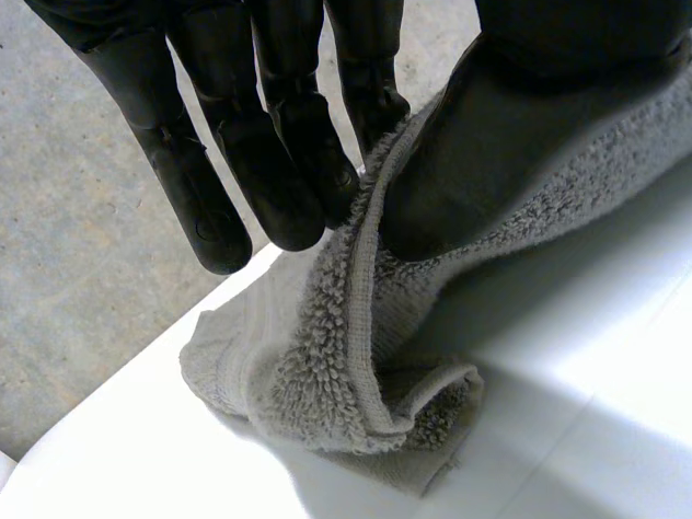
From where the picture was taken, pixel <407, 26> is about 0.699 metres away.
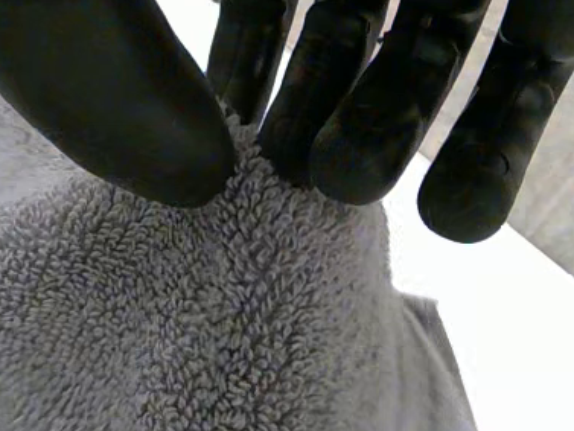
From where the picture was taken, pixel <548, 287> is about 0.540 metres away.
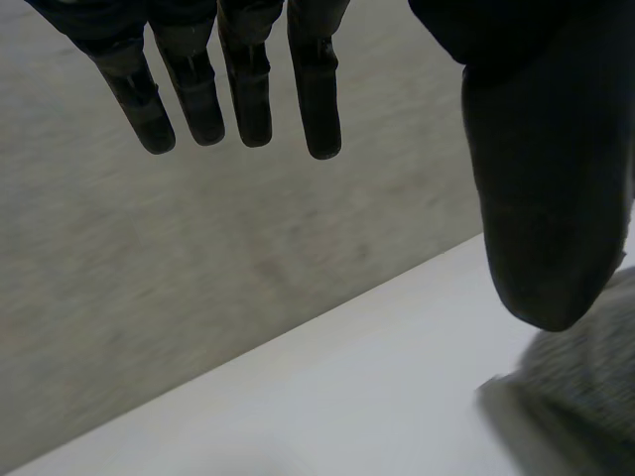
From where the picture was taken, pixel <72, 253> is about 0.509 metres away.
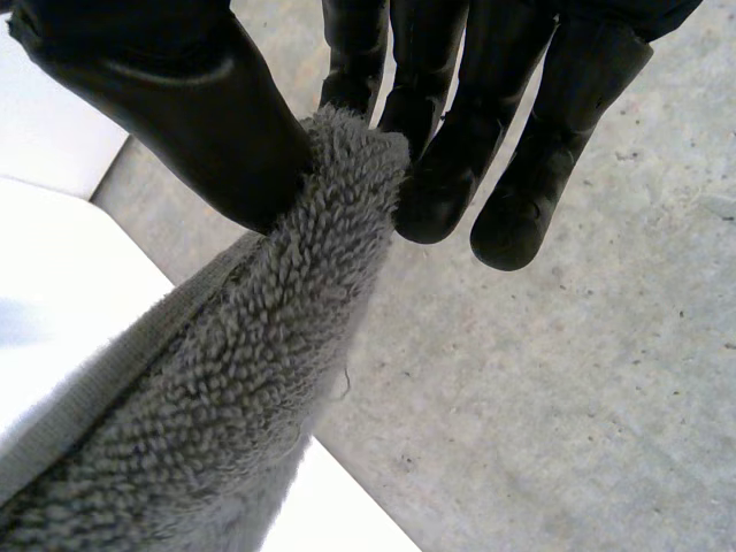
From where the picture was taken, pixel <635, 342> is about 0.539 metres away.
